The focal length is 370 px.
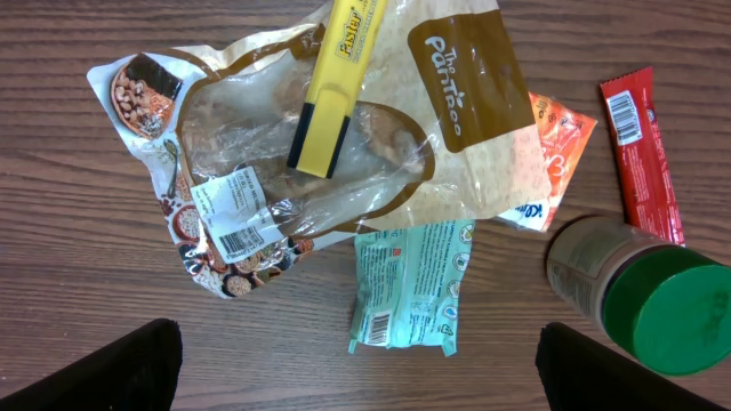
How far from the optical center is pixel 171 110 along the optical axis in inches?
7.66

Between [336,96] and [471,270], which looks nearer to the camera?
[336,96]

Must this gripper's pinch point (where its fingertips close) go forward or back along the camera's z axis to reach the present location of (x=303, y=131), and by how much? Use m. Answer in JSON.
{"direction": "forward", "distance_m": 0.093}

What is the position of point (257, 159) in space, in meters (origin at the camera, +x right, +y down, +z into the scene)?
(-0.057, -0.024, 0.201)

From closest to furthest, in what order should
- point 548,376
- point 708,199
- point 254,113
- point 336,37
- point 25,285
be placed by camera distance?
point 548,376 < point 336,37 < point 254,113 < point 25,285 < point 708,199

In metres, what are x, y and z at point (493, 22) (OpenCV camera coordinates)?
(0.074, -0.102, 0.207)

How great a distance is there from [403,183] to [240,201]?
0.090 m

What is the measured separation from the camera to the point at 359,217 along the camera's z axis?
0.218m

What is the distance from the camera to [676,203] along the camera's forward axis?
0.249 metres

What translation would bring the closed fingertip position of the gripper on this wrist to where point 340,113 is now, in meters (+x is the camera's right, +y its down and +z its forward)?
(-0.010, -0.081, 0.092)

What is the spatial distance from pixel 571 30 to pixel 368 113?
14.1cm

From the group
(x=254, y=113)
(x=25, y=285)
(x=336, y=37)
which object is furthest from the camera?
(x=25, y=285)

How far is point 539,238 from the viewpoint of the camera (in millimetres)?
262

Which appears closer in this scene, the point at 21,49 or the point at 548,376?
the point at 548,376

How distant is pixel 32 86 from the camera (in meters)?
0.210

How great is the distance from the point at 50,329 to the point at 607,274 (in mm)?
358

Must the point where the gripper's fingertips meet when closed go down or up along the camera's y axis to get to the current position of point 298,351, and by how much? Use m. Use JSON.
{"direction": "down", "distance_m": 0.073}

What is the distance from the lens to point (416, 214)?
0.213 metres

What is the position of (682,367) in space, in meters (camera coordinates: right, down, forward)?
(0.173, 0.088, 0.198)

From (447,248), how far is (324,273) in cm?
8.6

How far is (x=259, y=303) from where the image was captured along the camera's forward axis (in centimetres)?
25.8

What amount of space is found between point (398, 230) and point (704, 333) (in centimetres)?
17.0

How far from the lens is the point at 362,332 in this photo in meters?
0.248

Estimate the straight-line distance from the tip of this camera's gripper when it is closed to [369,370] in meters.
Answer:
0.207

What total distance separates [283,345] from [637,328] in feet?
0.715

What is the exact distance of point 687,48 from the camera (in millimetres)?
236

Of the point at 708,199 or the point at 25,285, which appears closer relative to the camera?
the point at 25,285
